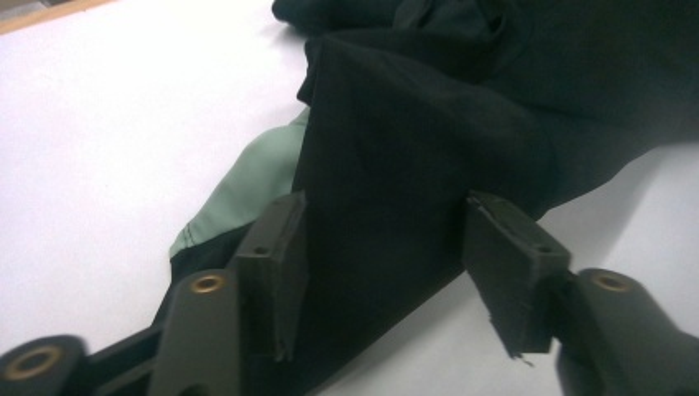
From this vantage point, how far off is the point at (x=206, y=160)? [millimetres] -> 185 mm.
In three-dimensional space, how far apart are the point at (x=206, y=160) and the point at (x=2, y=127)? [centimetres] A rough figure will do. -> 13 cm.
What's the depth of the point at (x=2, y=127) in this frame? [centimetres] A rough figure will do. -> 20 cm.
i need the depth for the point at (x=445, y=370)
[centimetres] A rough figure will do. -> 12 cm.
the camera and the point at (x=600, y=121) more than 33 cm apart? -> No.
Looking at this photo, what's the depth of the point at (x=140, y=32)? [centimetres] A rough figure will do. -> 28 cm.
